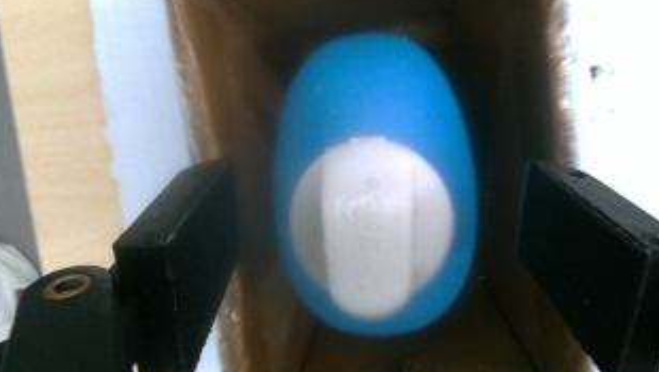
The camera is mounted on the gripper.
1. Estimate depth: the surface at (x=277, y=15). (in millimeters)
184
2. Depth-wise, the surface at (x=222, y=115) or the surface at (x=9, y=186): which comes first?
surface at (x=222, y=115)
3. In three-dimensional space, how far apart are the surface at (x=222, y=115) and the surface at (x=598, y=20) in millimeters?
234
4. What is the distance between the camera and the surface at (x=196, y=49) in millimeters?
122
5. Find the distance between the surface at (x=623, y=188) and the camera. (in millimeters)
261
